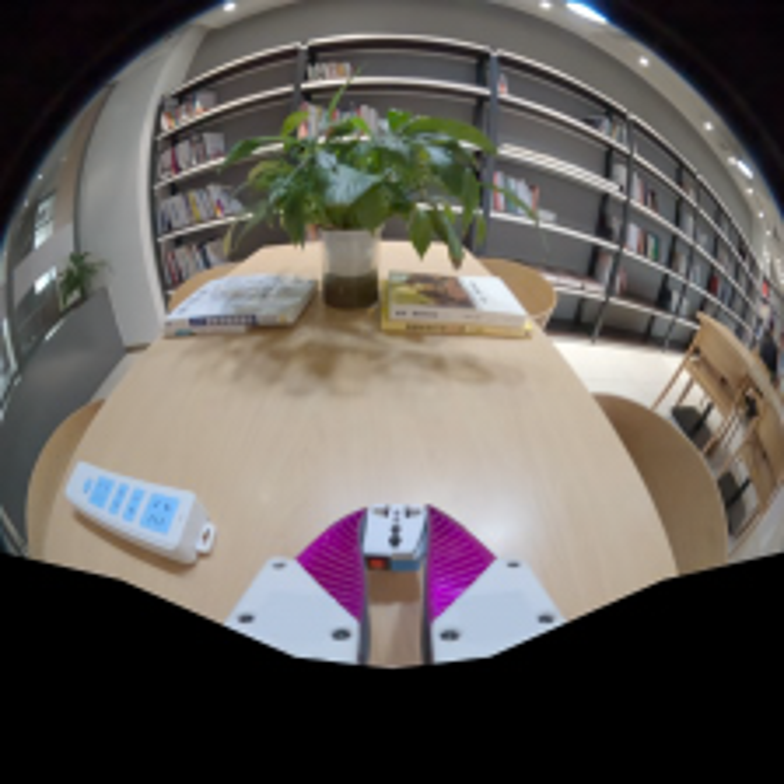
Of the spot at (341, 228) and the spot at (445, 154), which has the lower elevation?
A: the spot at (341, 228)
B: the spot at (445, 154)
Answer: A
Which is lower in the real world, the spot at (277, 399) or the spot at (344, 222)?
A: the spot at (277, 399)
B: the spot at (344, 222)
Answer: A
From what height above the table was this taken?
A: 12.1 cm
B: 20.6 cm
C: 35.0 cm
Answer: B
